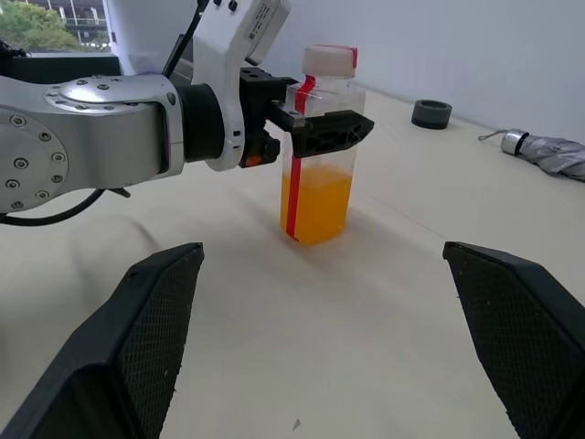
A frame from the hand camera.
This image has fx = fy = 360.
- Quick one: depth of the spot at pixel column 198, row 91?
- 23.6 cm
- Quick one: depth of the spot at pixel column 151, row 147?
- 22.1 cm
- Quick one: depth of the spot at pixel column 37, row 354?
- 22.4 cm
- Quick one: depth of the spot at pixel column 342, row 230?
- 35.4 cm
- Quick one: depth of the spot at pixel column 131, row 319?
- 6.3 cm
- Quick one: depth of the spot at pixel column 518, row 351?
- 7.2 cm
